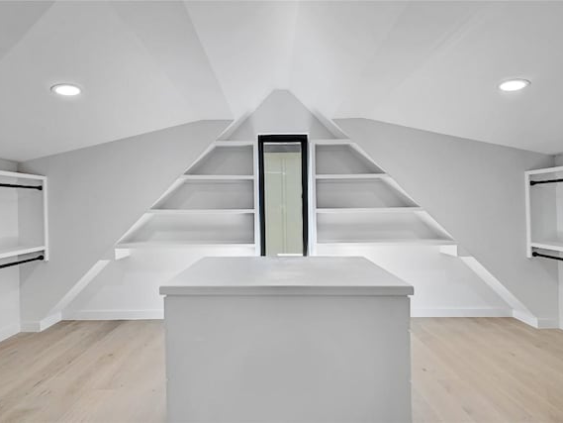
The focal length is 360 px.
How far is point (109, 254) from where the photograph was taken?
2.98 meters

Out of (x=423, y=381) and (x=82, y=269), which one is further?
(x=82, y=269)

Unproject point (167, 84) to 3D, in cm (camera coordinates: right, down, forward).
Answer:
(-72, -80, 224)

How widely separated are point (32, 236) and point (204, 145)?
1.64 metres

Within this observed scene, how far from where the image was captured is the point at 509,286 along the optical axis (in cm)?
303

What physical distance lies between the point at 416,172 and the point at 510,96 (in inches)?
38.7

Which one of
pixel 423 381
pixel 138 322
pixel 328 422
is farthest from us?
pixel 138 322

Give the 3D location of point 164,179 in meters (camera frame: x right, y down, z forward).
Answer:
(-0.98, -0.26, 2.97)

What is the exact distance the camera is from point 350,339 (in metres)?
1.28

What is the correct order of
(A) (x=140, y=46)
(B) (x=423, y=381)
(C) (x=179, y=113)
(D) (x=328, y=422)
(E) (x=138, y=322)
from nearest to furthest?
1. (D) (x=328, y=422)
2. (A) (x=140, y=46)
3. (B) (x=423, y=381)
4. (C) (x=179, y=113)
5. (E) (x=138, y=322)

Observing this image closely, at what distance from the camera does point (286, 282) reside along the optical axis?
134 centimetres

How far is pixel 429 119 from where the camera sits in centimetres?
277

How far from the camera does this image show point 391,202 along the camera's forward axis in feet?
11.3

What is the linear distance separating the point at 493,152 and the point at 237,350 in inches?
110

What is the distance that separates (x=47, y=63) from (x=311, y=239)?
2305 millimetres

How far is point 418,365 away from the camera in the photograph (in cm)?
234

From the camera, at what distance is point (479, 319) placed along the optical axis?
329 centimetres

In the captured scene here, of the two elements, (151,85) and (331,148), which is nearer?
(151,85)

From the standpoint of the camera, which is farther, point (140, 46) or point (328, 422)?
point (140, 46)

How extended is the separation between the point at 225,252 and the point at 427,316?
198cm

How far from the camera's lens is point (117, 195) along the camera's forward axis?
2.97m

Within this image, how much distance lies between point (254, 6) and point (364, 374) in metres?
1.67

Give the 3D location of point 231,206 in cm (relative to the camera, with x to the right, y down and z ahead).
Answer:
(-48, -5, 341)
